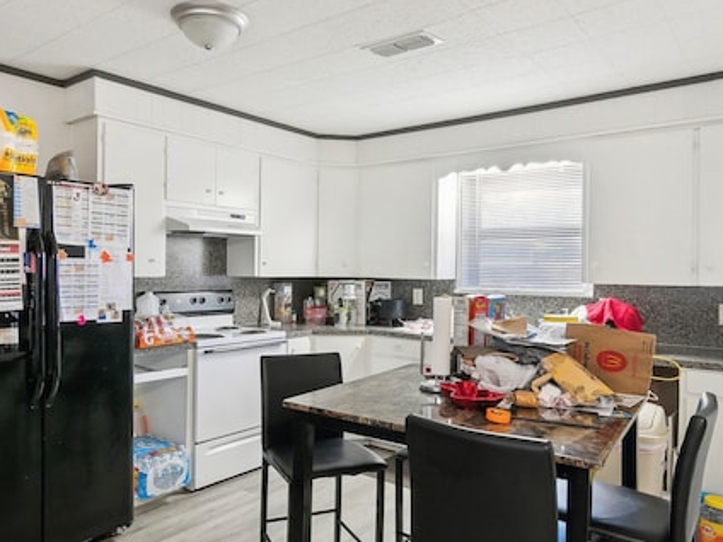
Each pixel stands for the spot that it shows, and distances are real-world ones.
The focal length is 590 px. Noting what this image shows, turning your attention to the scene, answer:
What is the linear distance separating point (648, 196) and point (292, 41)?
2229 millimetres

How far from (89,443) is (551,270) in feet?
9.96

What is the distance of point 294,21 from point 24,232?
1.46 metres

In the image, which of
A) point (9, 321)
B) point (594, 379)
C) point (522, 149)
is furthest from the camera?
point (522, 149)

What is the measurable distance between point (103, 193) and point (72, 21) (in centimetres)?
76

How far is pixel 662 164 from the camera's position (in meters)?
3.53

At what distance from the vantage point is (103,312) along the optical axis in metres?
2.68

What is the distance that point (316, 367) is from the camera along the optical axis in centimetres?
258

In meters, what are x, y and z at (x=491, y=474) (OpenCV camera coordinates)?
(0.31, 0.49, 1.43)

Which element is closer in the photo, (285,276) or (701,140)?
(701,140)

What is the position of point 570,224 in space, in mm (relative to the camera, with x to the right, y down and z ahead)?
(1370, -305, 4021)

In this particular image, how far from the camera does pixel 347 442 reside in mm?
2453

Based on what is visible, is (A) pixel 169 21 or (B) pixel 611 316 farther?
(B) pixel 611 316

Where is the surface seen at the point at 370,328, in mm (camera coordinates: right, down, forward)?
(64, 428, 4414)

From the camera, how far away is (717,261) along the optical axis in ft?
11.0

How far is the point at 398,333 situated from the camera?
423 cm

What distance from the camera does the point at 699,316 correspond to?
11.8ft

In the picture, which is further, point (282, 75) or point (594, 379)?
point (282, 75)

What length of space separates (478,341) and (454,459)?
0.72m

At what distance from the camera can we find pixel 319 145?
15.8ft

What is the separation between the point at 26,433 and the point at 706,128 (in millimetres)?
3741

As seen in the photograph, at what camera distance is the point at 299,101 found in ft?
12.7

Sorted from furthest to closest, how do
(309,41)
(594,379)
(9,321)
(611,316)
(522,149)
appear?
(522,149) → (611,316) → (309,41) → (9,321) → (594,379)
